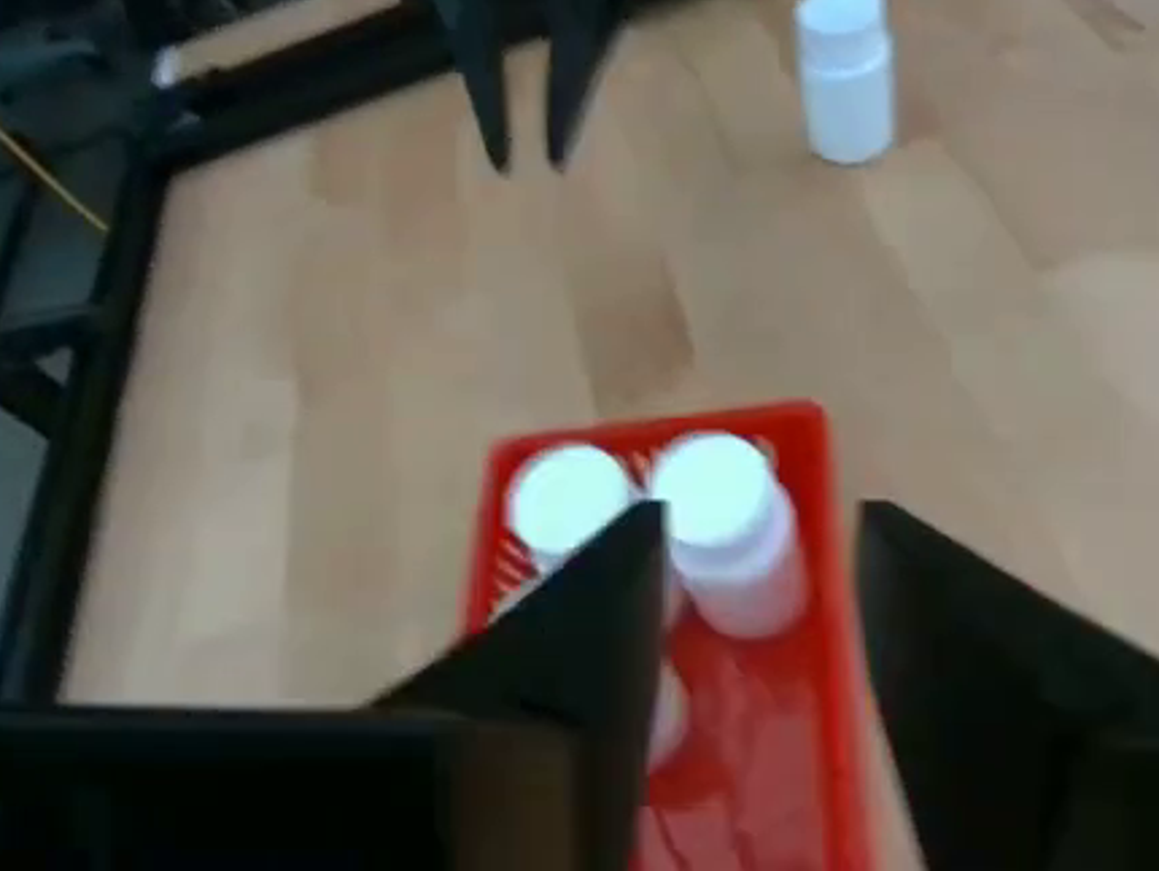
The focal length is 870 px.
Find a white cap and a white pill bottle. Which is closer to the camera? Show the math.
White cap: at (570, 494), depth ≈ 26.1 cm
White pill bottle: at (839, 17), depth ≈ 37.0 cm
Depths: 26.1 < 37.0
Closer to the camera: white cap
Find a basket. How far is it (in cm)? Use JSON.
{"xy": [753, 794], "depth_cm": 26.7}
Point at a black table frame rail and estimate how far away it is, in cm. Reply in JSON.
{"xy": [346, 66], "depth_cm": 56.8}
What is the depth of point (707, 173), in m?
0.44
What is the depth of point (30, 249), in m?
2.27
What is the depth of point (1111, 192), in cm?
36.8
